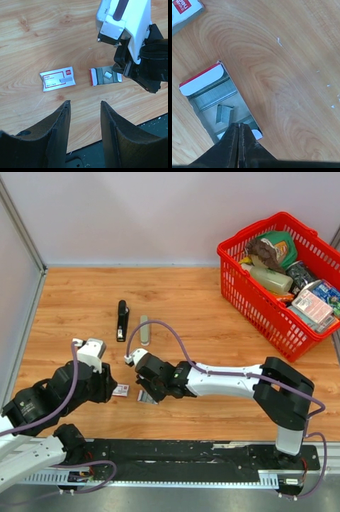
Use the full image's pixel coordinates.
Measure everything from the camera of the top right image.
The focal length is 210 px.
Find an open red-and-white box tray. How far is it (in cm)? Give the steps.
Location: (201, 78)
Endpoints: (201, 122), (242, 98)
Size in the image = sqrt((242 - 201)**2 + (122 - 98)**2) = 48 px
True size ~ 3.9 cm
Distance from the camera = focal length * true size / size in the image = 210 * 3.9 / 48 = 17.1 cm
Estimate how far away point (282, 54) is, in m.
0.161
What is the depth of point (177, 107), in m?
0.176
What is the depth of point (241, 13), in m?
0.154
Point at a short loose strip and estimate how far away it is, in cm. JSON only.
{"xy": [224, 113], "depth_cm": 17.0}
